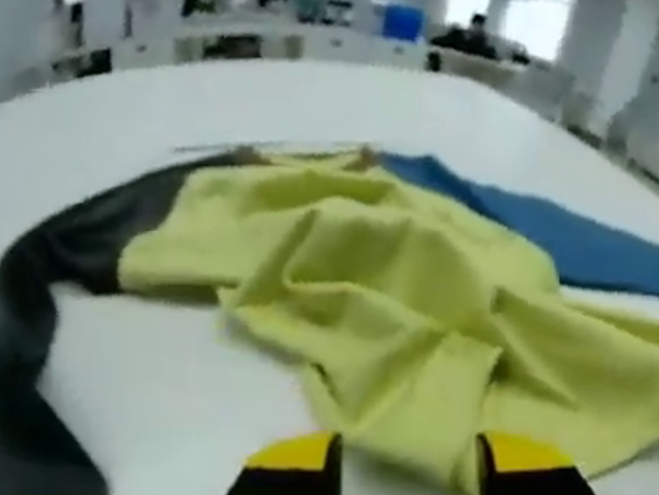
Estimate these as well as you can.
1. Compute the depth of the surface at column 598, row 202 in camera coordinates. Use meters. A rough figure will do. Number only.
0.37
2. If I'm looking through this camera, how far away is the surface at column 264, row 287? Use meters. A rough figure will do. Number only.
0.18
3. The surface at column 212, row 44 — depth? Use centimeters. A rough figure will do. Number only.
393
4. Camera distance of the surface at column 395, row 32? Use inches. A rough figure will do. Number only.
86
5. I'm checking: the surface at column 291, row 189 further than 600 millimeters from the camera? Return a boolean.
false
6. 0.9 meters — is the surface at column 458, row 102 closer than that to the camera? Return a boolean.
true
